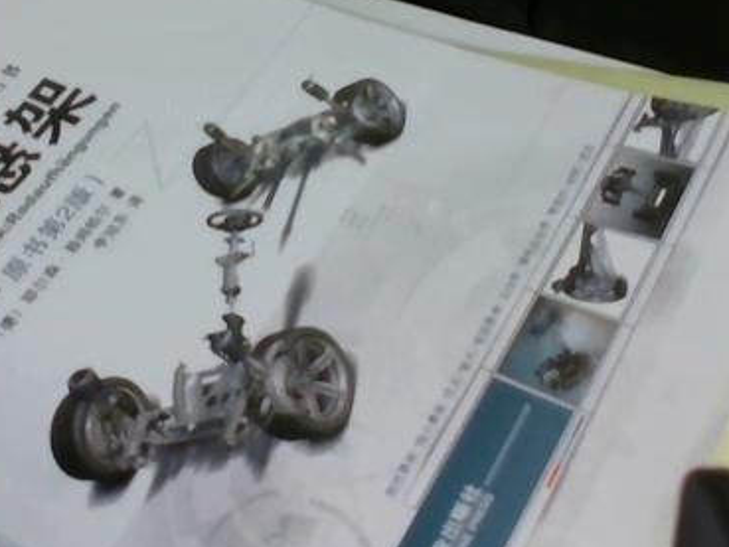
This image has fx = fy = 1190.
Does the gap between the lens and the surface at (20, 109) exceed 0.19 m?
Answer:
Yes.
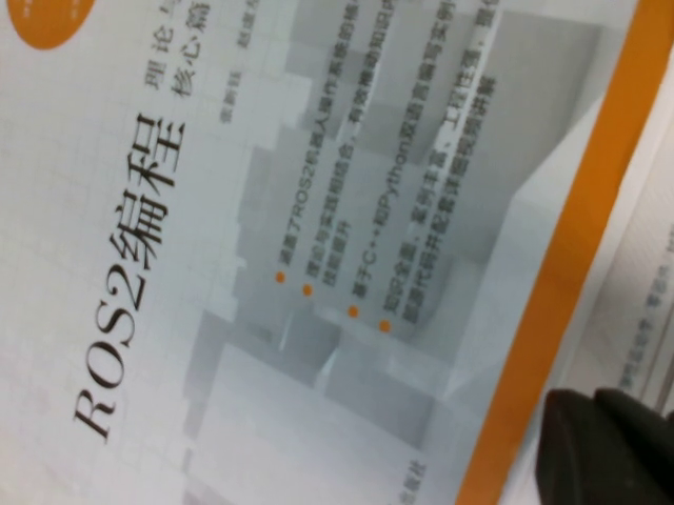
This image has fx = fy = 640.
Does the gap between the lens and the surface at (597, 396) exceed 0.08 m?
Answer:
Yes.
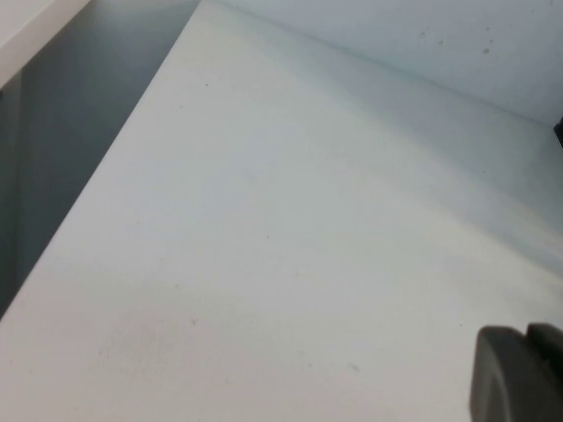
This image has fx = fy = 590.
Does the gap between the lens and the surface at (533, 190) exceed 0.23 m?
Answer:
Yes.
